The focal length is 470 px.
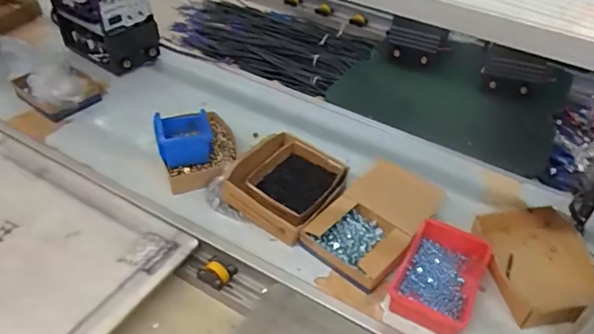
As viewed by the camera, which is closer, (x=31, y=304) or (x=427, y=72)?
(x=31, y=304)

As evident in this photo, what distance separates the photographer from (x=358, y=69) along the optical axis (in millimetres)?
1434

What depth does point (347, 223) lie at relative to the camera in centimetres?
90.6

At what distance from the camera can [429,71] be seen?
134.8 cm

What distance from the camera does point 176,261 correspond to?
2.899 ft

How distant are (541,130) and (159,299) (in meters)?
1.000

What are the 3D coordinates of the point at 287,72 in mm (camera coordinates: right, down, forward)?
(-27, -305, 1512)

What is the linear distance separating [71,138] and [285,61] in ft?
2.305

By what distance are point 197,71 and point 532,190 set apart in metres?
0.986

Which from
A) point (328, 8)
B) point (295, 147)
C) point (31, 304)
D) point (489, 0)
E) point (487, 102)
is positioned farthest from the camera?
point (328, 8)

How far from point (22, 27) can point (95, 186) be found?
0.851 meters

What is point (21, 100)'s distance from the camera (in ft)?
4.162

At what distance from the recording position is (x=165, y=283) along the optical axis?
90.3 cm

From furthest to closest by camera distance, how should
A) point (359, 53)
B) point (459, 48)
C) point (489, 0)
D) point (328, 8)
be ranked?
point (328, 8) > point (359, 53) > point (459, 48) > point (489, 0)

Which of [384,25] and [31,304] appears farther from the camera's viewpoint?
[384,25]

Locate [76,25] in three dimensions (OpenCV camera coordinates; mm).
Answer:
(-643, -414, 1420)

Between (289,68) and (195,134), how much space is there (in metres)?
0.563

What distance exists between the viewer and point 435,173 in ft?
3.652

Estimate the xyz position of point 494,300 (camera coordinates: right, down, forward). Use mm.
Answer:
(345, 233, 795)

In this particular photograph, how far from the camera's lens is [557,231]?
2.885 feet

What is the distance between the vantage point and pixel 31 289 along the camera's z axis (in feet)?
2.836

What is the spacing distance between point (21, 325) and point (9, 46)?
1037 millimetres

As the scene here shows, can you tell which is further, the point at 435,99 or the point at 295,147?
the point at 435,99
